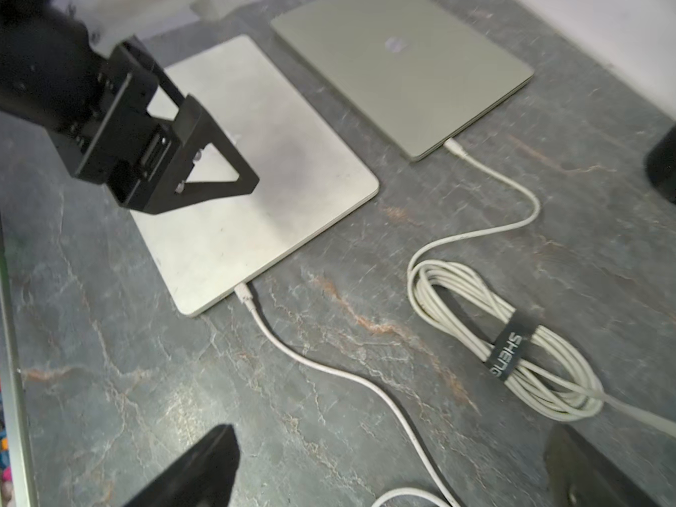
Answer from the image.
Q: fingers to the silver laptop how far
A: 42.7 centimetres
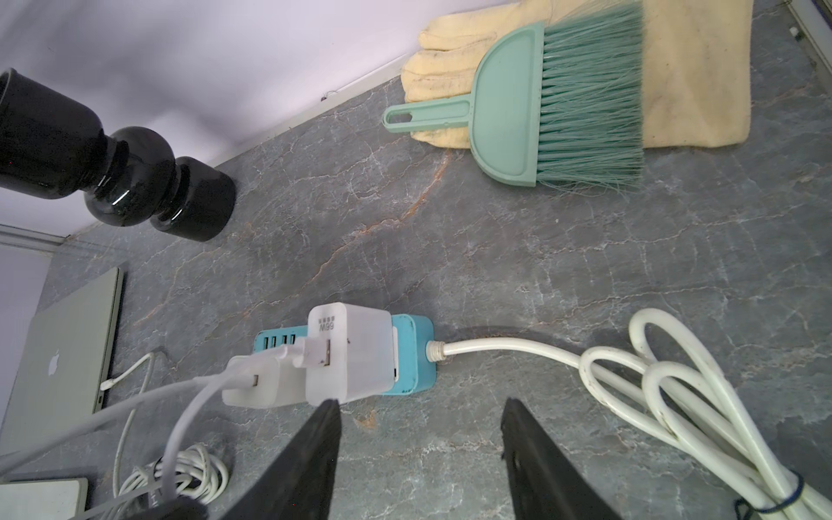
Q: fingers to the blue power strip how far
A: 9.6 centimetres
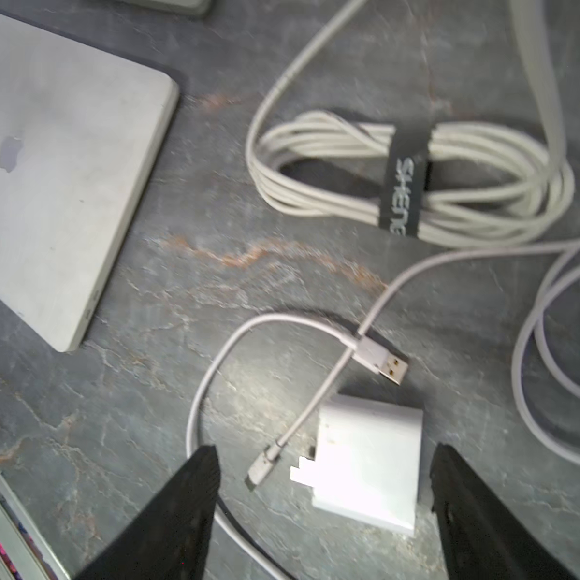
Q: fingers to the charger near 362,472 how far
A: 7.2 centimetres
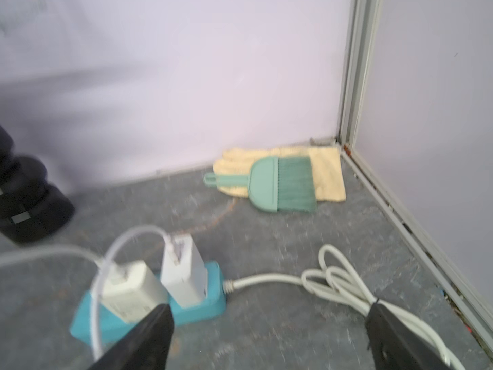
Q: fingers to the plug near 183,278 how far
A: 14.9 centimetres
